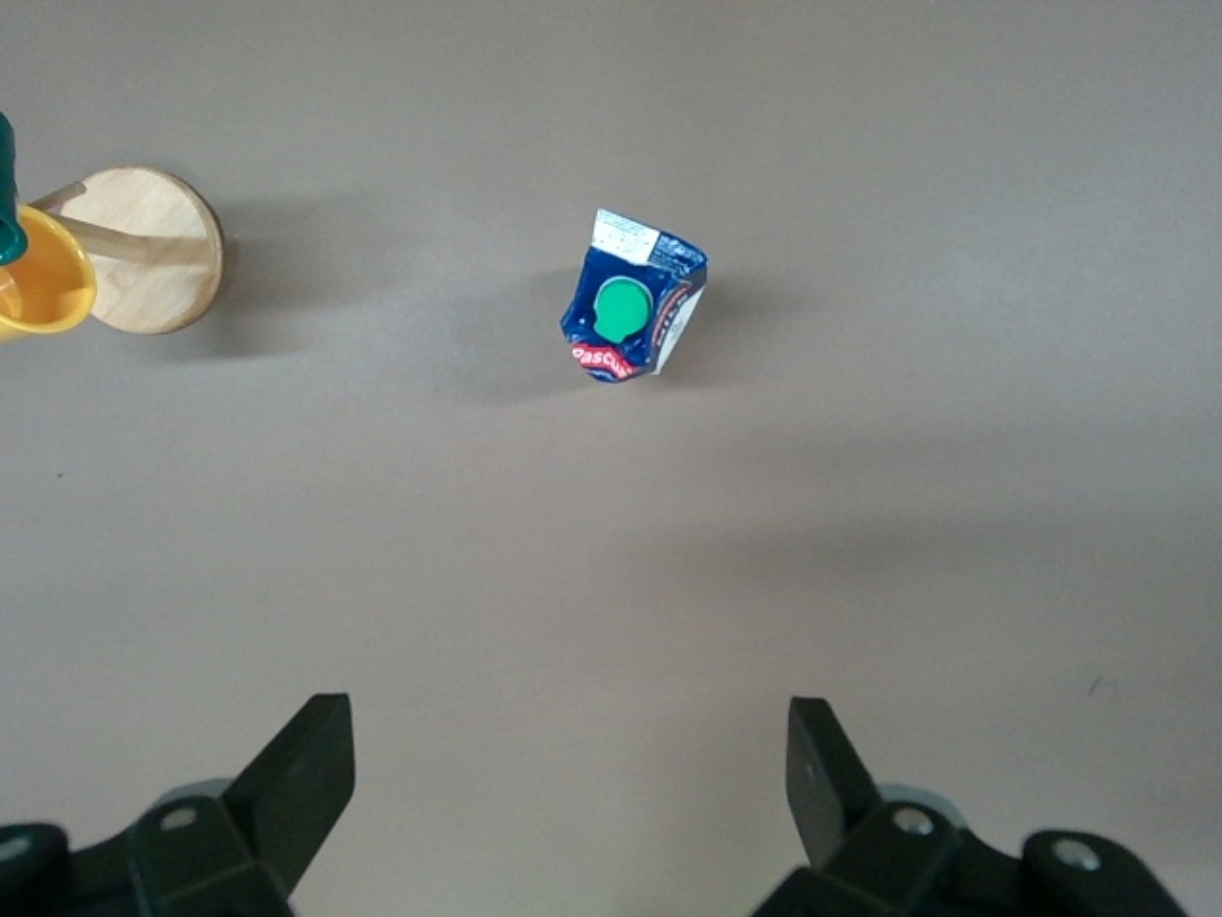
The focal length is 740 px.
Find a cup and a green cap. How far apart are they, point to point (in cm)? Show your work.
Cup: at (48, 287), depth ≈ 46.0 cm
Green cap: at (625, 300), depth ≈ 43.0 cm
Offset across the image ≈ 36.2 cm
Depth offset = 46.0 − 43.0 = 3.0 cm
Total distance = √(offset across the image² + depth offset²) = √(36.2² + 3.0²) = 36.3 cm
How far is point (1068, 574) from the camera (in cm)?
63.3
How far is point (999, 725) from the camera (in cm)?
65.3
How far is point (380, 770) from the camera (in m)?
0.666
